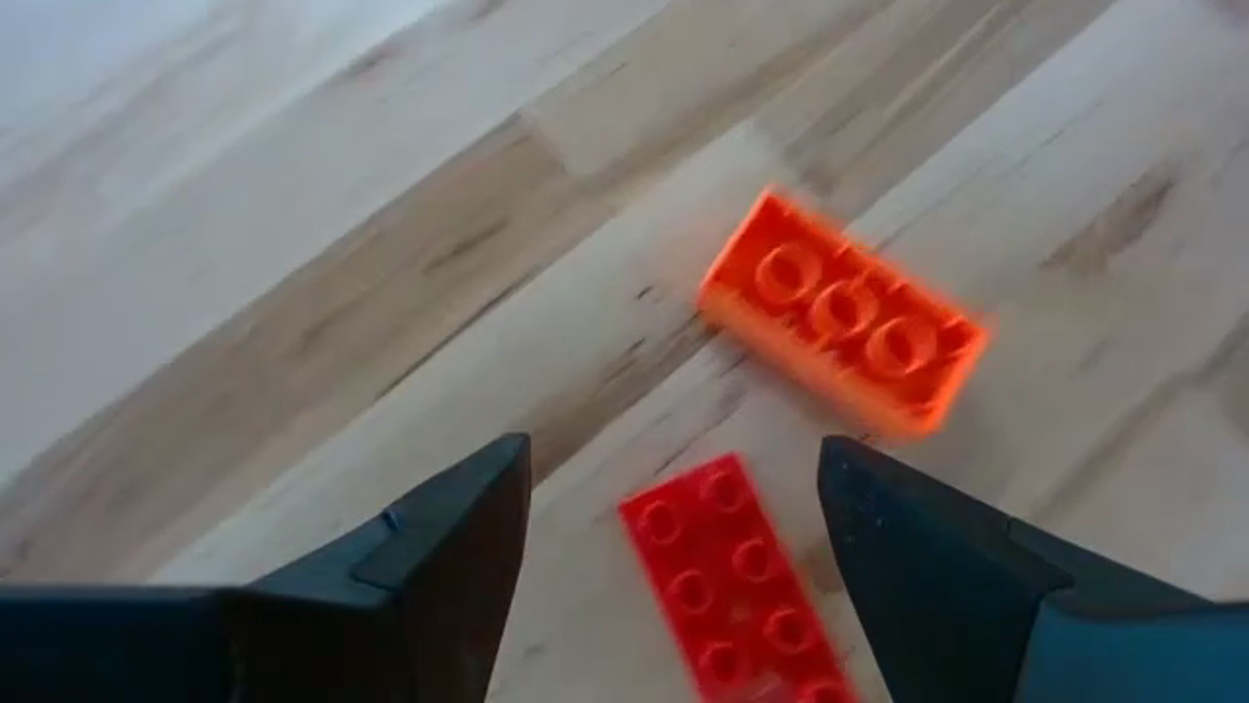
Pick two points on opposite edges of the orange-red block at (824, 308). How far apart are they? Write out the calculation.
Physical size ≈ 6.4 cm
Opposite edges: (729, 244), (954, 396)
Size in the image = √((954 − 729)² + (396 − 244)²) = 272 px
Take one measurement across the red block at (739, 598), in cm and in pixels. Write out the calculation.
Physical size ≈ 2.9 cm
Opposite edges: (671, 631), (793, 574)
Size in the image = √((793 − 671)² + (631 − 574)²) = 135 px
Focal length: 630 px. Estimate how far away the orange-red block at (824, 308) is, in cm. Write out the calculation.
Depth = focal length × physical size ÷ size in the image = 630 × 6.4 ÷ 272 = 14.8 cm
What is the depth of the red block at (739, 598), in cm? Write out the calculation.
Depth = focal length × physical size ÷ size in the image = 630 × 2.9 ÷ 135 = 13.5 cm
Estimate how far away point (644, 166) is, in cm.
18.1
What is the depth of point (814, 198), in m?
0.181
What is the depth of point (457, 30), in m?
0.189
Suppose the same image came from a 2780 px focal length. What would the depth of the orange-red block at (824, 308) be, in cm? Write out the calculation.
Depth = focal length × physical size ÷ size in the image = 2780 × 6.4 ÷ 272 = 65.4 cm
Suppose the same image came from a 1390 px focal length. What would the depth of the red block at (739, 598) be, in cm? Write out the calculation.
Depth = focal length × physical size ÷ size in the image = 1390 × 2.9 ÷ 135 = 29.9 cm
